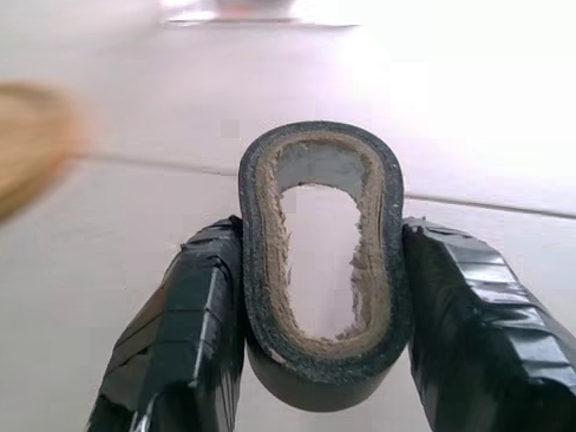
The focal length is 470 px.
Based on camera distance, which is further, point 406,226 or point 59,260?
point 59,260

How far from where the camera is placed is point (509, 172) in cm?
20.2

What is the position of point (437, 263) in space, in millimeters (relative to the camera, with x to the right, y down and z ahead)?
(24, 8, 75)

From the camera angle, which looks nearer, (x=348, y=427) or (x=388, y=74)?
(x=348, y=427)

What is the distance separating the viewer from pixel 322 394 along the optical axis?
0.239 feet

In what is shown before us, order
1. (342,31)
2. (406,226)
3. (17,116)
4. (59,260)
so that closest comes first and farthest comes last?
(406,226), (59,260), (17,116), (342,31)

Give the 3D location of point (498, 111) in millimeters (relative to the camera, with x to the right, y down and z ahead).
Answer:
(107, -53, 236)

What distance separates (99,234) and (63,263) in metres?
0.018

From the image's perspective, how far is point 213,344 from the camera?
0.200 ft

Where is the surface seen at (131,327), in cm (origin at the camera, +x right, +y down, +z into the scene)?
(-2.3, 1.6, 6.7)

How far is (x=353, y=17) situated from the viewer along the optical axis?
13.04 inches

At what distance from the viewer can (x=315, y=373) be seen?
7.1 cm

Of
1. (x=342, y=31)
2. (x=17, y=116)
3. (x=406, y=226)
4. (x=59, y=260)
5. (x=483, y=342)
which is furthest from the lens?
(x=342, y=31)

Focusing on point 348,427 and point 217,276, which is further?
point 348,427

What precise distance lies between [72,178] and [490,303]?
7.92 inches

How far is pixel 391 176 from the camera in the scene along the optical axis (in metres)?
0.095

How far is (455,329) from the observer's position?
2.62 inches

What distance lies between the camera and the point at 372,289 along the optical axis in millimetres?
81

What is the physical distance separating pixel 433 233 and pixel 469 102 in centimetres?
18.7

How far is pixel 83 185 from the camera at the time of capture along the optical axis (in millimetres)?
212

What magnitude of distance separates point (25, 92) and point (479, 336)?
0.875 feet

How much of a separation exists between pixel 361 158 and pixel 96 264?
0.398 feet

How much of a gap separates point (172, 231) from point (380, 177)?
111 millimetres
